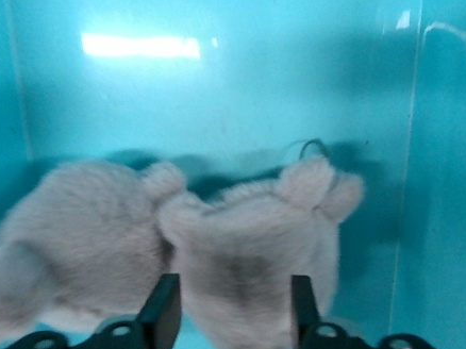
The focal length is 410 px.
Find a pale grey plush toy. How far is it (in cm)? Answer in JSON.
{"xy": [78, 258], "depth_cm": 18.3}
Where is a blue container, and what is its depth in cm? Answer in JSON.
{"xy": [205, 34], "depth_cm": 22.0}
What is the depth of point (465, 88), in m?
0.178
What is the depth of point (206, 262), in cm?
18.0
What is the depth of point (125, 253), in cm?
19.1
